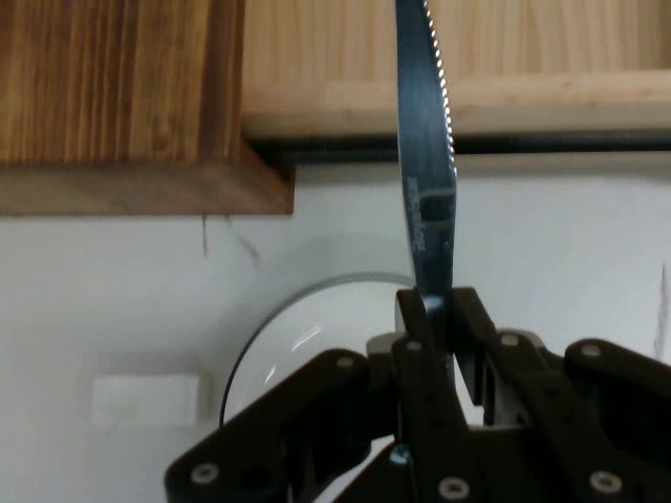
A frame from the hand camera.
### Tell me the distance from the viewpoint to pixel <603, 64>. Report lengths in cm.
Approximately 38.5 cm.

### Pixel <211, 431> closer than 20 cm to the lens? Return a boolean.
False

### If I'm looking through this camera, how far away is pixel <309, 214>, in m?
It's about 0.435 m away.

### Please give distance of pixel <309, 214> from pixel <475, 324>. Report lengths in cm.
Around 27.9 cm.

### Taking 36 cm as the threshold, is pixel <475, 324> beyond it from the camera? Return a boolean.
False

